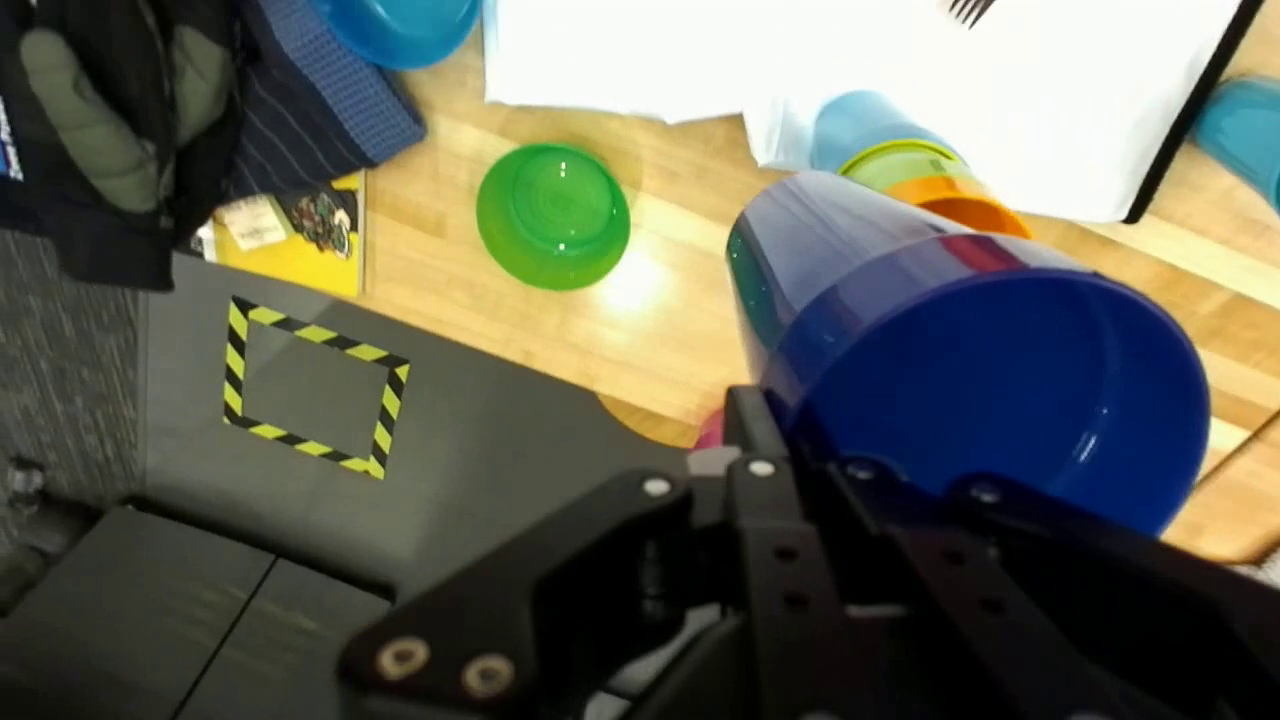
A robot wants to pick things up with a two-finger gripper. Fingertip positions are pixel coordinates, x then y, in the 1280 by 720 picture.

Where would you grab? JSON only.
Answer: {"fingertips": [[594, 235], [633, 255]]}

